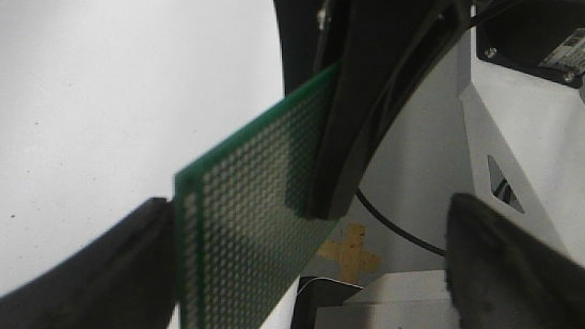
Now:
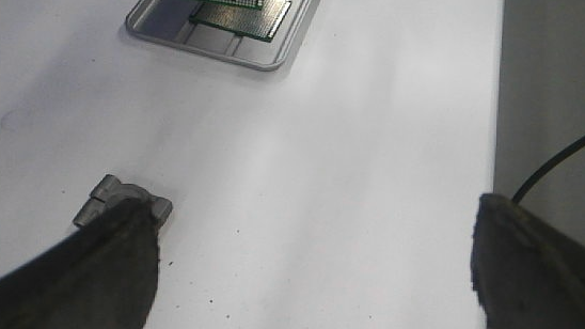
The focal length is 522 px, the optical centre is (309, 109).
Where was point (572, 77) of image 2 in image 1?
hidden
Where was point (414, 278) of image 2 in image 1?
hidden
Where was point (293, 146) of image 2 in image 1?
[116, 33]
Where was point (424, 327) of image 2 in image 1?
hidden
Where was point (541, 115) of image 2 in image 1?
hidden
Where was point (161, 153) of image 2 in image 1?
out of view
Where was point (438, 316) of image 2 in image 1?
hidden
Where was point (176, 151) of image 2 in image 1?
out of view
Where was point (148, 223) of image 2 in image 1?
on the gripper
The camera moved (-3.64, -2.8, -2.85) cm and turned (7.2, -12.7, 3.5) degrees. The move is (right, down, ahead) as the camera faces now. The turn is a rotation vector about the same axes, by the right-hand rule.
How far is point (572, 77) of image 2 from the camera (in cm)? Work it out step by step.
Same point in image 1: hidden, so can't triangulate
Depth by eye ≈ 134.9 cm
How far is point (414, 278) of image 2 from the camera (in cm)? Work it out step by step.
Same point in image 1: hidden, so can't triangulate
Depth by eye ≈ 34.1 cm
